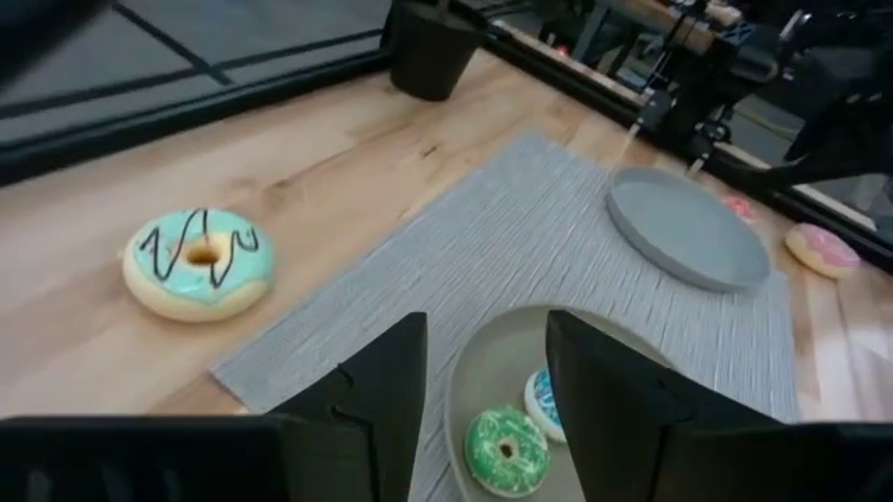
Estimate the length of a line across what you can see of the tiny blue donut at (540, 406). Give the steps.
Real size ≈ 3.8 cm
Opposite edges: (533, 376), (549, 438)
Size in pixels = √((549 - 533)² + (438 - 376)²) = 64 px
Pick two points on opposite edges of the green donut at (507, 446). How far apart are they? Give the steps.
Real size ≈ 4.7 cm
Opposite edges: (470, 428), (543, 477)
Size in pixels = √((543 - 470)² + (477 - 428)²) = 88 px
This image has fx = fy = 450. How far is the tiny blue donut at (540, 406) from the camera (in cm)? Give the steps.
Depth = focal length · real size / size in pixels = 450 · 3.8 / 64 = 26.7 cm
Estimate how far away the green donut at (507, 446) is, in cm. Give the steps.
Depth = focal length · real size / size in pixels = 450 · 4.7 / 88 = 24.0 cm
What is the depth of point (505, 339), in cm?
31.9
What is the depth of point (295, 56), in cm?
247.0
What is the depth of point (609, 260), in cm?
44.8
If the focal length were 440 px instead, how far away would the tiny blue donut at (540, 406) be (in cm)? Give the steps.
Depth = focal length · real size / size in pixels = 440 · 3.8 / 64 = 26.1 cm
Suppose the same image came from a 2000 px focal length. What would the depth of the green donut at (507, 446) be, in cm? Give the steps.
Depth = focal length · real size / size in pixels = 2000 · 4.7 / 88 = 106.8 cm
